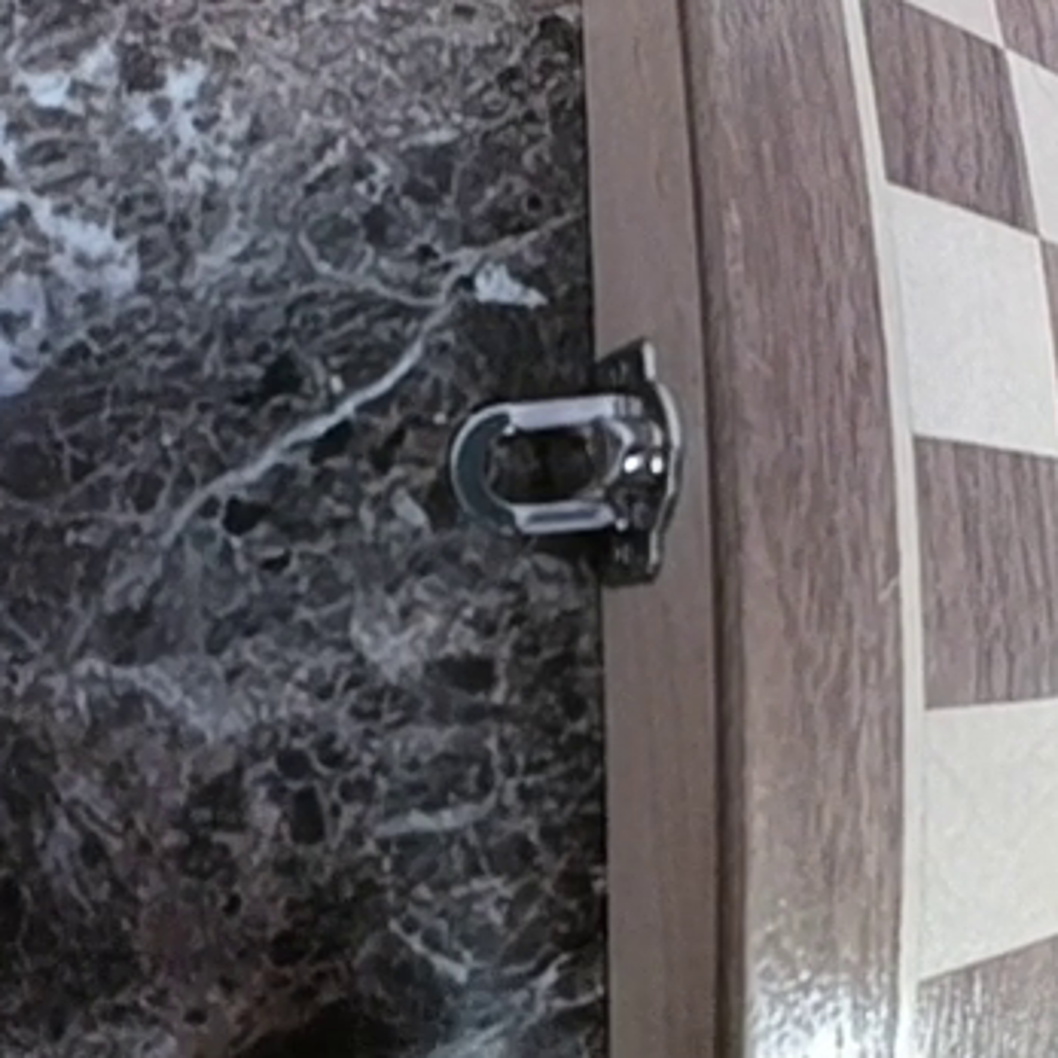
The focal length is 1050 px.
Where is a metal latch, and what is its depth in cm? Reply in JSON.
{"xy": [626, 419], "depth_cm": 10.8}
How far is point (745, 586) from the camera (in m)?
0.099
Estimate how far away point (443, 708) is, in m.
0.111
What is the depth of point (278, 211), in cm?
10.6
